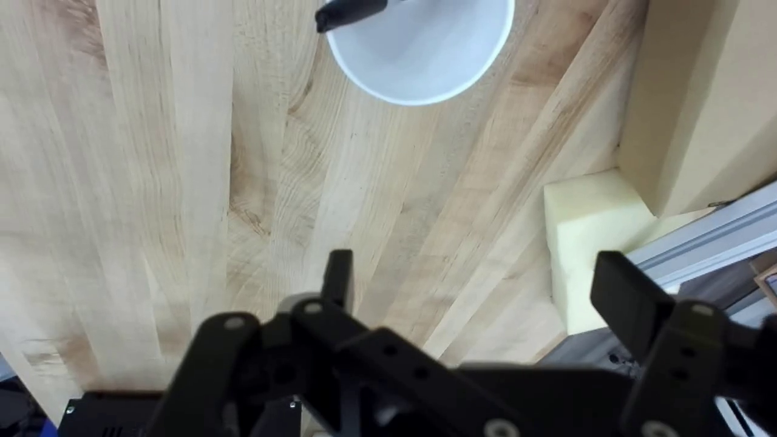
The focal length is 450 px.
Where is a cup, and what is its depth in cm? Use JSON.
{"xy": [416, 52], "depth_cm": 27.4}
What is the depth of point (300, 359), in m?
0.114
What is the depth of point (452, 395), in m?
0.077
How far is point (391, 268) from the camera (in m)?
0.551
